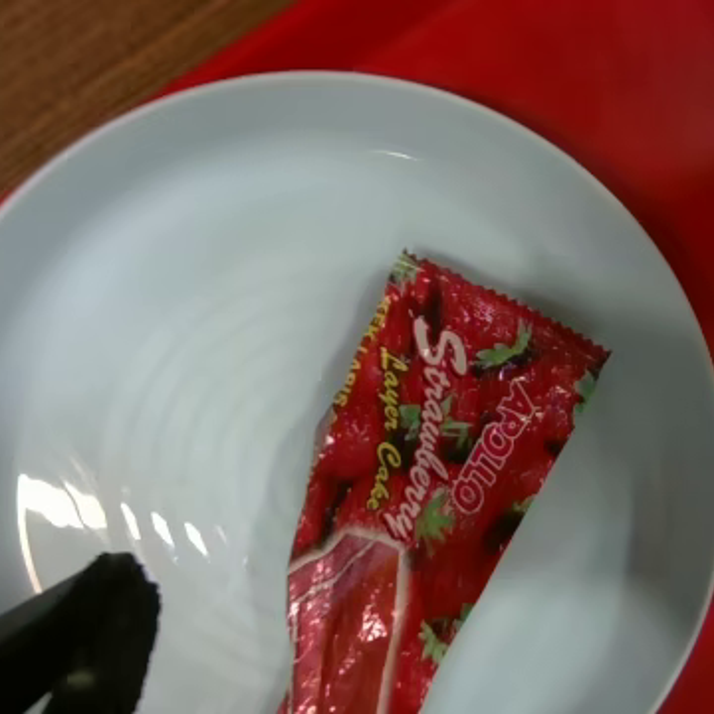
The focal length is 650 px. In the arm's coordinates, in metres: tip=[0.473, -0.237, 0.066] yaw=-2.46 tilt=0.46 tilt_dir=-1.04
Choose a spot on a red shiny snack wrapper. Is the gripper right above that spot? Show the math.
Red shiny snack wrapper: pixel (459, 403)
Spot straight below the gripper: (429, 502)
Error right in the picture ≈ 0.008 m
Error up in the picture ≈ 0.024 m
Picture right, in the arm's axes = (cos(yaw), sin(yaw)) = (cos(-2.46), sin(-2.46)) = (-0.777, -0.630)
Picture up, in the arm's axes = (-sin(yaw), cos(yaw)) = (0.630, -0.777)
Move = error right × picture right + error up × picture up = 0.008 × (-0.777, -0.630) + 0.024 × (0.630, -0.777) = (0.009, -0.024) m
New position = tip + move = (0.473, -0.237) + (0.009, -0.024) = (0.482, -0.261) m
Length of the move = √(0.009² + (-0.024)²) = 0.026 m
Lined up (within 0.02 m)? 0.026 ≥ 0.02, so no
